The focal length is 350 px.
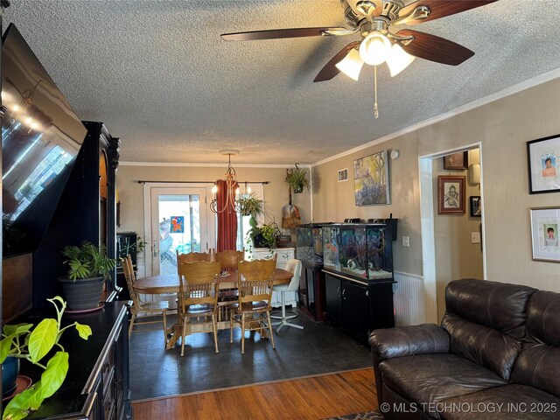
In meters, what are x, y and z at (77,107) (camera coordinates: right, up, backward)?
(-1.74, 0.88, -3.03)

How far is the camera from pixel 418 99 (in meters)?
3.02

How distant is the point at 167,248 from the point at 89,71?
13.1 feet

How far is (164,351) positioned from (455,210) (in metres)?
3.63

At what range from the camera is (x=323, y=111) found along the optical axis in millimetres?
3295

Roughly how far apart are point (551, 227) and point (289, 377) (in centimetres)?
245

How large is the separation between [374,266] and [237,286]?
5.17 ft

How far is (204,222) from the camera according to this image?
612 cm

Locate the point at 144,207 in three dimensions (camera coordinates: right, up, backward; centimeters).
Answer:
(-223, 4, -584)

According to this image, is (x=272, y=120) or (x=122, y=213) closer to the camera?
(x=272, y=120)

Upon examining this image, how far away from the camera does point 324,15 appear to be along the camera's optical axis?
1.75 metres

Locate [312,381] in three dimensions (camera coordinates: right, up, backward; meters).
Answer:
(0.30, -1.54, -3.19)

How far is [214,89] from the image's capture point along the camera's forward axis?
268 centimetres

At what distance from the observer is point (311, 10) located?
5.57 ft

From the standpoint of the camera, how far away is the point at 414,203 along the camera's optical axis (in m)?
3.97

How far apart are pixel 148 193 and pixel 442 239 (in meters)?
4.48

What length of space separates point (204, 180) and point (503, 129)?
4.52 meters

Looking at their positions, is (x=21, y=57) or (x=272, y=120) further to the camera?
(x=272, y=120)

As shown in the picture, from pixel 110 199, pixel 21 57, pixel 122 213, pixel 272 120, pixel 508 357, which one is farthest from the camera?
pixel 122 213

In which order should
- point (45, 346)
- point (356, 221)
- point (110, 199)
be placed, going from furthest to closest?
point (356, 221)
point (110, 199)
point (45, 346)

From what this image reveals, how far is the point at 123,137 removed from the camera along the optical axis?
4125 mm

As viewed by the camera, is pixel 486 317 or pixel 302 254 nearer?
pixel 486 317

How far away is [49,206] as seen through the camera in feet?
6.21
